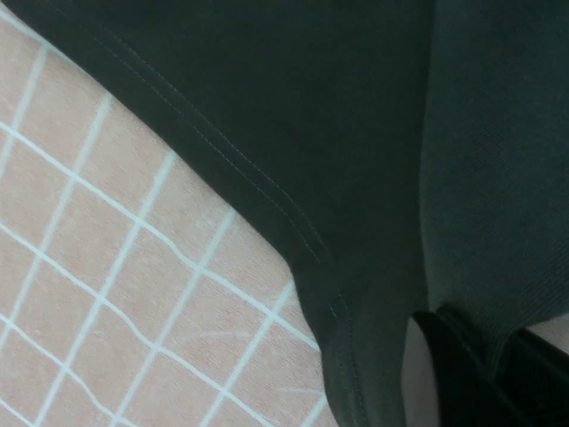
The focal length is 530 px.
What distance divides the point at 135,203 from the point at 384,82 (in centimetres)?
12.5

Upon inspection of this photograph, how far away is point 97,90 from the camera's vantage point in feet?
0.801

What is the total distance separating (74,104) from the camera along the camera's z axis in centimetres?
24.8

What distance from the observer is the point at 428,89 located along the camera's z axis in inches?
7.65

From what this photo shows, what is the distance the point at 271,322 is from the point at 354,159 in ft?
0.272

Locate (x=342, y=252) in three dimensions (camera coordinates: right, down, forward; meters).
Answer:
(0.024, 0.016, 0.221)

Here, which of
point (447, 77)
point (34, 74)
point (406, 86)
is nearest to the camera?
point (447, 77)

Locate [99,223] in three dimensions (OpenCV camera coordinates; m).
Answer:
(-0.090, 0.005, 0.256)

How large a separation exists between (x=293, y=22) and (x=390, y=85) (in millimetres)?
46

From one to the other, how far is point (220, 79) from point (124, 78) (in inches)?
1.85

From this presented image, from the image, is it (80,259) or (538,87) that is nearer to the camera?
(538,87)

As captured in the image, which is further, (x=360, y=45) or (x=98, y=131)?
(x=98, y=131)

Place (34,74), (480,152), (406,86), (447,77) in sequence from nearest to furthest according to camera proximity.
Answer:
(480,152), (447,77), (406,86), (34,74)

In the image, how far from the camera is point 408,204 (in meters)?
0.208

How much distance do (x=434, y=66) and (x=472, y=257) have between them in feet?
0.282

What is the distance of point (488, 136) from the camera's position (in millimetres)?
157

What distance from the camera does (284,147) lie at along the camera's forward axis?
0.220m

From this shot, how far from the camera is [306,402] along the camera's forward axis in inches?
9.57

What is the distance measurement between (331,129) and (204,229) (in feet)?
0.242

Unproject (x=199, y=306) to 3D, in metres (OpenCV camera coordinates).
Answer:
(-0.040, 0.044, 0.249)

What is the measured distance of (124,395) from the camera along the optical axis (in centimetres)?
26.9

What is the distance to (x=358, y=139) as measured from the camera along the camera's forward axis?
21.1 cm
